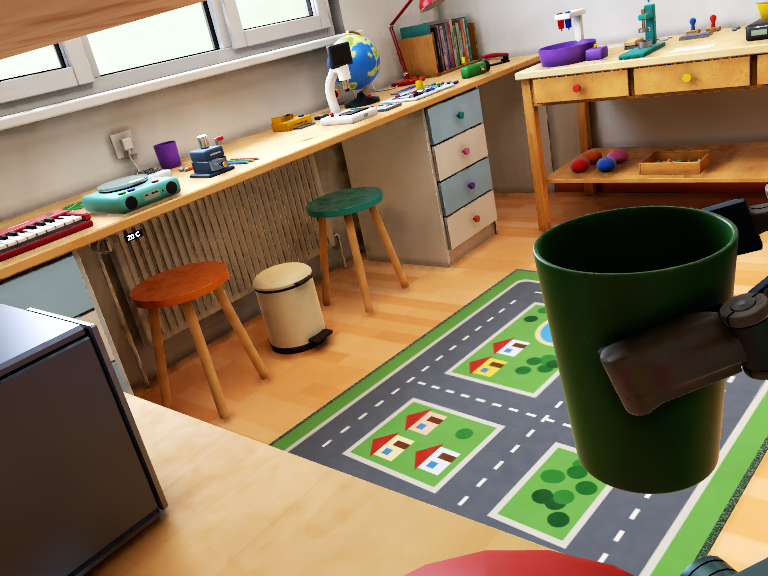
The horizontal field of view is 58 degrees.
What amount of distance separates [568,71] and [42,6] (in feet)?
9.423

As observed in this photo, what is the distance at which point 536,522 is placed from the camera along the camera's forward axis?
1493mm

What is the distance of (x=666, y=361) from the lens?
230 mm

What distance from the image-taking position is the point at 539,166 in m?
3.036

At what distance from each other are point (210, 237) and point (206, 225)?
0.160 ft

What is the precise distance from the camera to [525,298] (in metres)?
2.539

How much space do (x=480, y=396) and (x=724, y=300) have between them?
1.785 meters

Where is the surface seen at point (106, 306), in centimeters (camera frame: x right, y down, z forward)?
(-97.1, 6.5, 240.1)

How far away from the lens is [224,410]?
2165 mm

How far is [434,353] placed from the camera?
7.513 feet

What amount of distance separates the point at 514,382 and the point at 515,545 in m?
1.597

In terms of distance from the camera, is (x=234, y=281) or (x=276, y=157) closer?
(x=276, y=157)

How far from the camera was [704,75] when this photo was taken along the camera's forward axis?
8.070 feet

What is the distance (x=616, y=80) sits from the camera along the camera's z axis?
265.9cm

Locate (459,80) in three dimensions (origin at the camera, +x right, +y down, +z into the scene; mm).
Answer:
(337, -925, 3061)

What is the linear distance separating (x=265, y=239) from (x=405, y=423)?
3.863 feet

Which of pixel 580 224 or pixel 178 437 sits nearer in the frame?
pixel 580 224

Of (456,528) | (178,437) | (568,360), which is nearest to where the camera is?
(568,360)

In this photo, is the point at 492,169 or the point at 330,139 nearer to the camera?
the point at 330,139

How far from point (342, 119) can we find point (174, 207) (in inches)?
33.48

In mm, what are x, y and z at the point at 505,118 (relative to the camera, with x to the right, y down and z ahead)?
(650, -907, 3672)

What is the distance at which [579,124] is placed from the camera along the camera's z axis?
3.378 meters

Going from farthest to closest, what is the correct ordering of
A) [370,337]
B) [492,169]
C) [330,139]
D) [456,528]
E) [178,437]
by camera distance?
1. [492,169]
2. [370,337]
3. [330,139]
4. [178,437]
5. [456,528]
